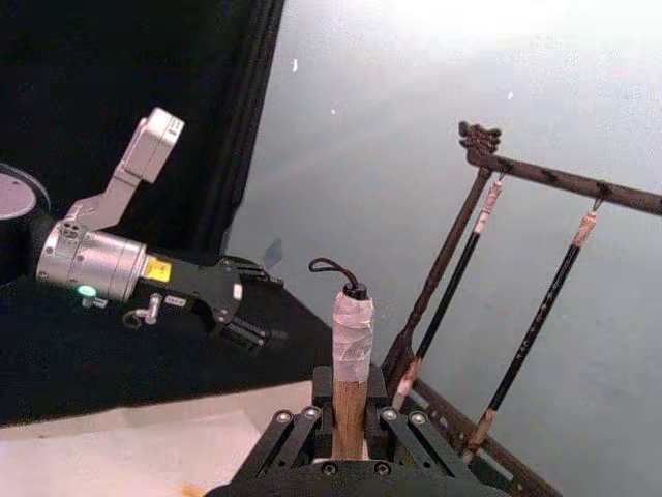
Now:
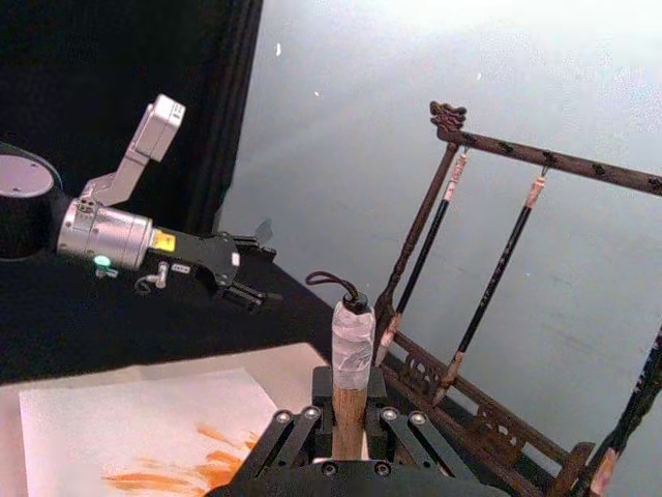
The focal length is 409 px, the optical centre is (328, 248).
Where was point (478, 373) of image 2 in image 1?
[506, 425]
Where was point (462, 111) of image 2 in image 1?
[497, 133]
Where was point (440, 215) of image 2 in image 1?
[469, 249]
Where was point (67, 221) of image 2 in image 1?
[48, 246]
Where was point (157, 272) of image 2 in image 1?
[148, 306]
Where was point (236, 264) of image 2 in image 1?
[237, 297]
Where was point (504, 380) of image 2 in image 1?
[536, 436]
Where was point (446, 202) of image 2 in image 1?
[477, 235]
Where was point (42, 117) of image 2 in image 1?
[50, 127]
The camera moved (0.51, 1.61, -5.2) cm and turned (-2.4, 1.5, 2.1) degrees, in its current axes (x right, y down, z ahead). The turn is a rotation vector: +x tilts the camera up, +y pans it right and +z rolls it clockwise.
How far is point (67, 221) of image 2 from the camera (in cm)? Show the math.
Same point in image 1: (48, 246)
Lens distortion: small
Corrected for the turn = (48, 246) rotated by (2.4, -1.5, -2.1) degrees = (32, 239)
Disparity in x = 32 - 67 = -35 px
Pixels from centre = 32 - 328 = -296 px
Depth = (focal length × move right - pixels from centre × move ahead) / disparity = (409 × 0.51 - (-296) × (-5.2)) / (-35) = (208.59 - 1539.2) / (-35) = -1330.61 / (-35) = 38.0 cm
